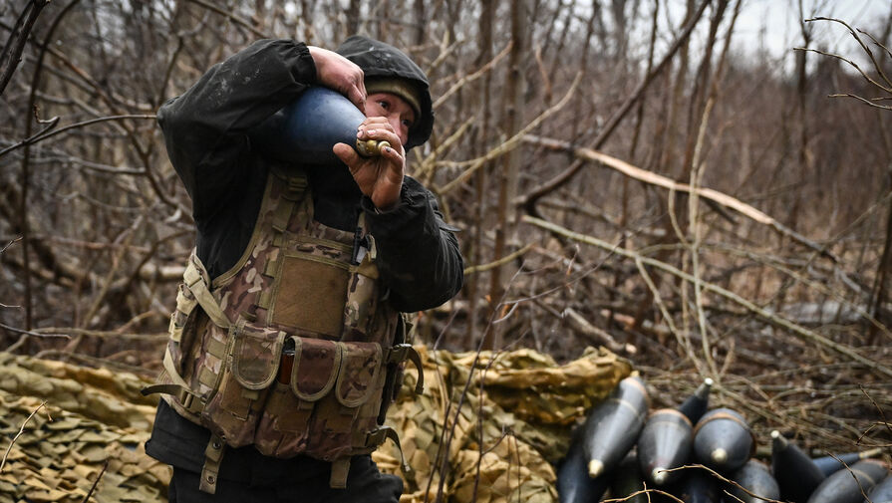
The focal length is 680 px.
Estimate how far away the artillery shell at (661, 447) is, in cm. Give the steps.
Opposite edges: (664, 408), (664, 484)
Physical size: about 30.7 cm
Size in the image = 484 - 408 = 76 px
Distance = focal length * physical size / size in the image = 680 * 30.7 / 76 = 274.7 cm
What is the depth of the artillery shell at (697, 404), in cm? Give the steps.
Opposite edges: (712, 380), (681, 413)
Physical size: about 19.8 cm
Size in the image = sqrt((712 - 681)^2 + (413 - 380)^2) = 45 px
Distance = focal length * physical size / size in the image = 680 * 19.8 / 45 = 299.2 cm
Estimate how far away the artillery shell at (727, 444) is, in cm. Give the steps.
Opposite edges: (724, 408), (724, 471)
Physical size: about 25.3 cm
Size in the image = 471 - 408 = 63 px
Distance = focal length * physical size / size in the image = 680 * 25.3 / 63 = 273.1 cm
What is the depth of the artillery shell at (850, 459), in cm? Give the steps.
Opposite edges: (814, 464), (882, 450)
Physical size: about 29.0 cm
Size in the image = sqrt((882 - 814)^2 + (464 - 450)^2) = 69 px
Distance = focal length * physical size / size in the image = 680 * 29.0 / 69 = 285.8 cm
